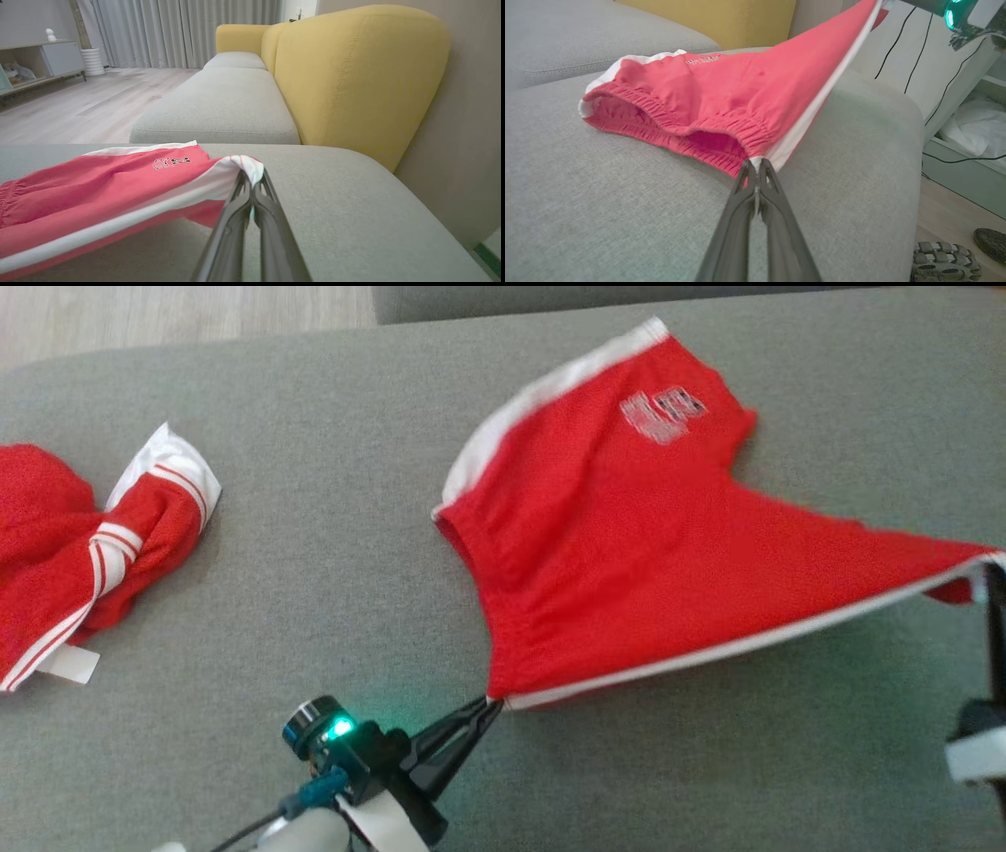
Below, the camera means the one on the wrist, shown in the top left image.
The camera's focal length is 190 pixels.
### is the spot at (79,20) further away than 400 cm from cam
No.

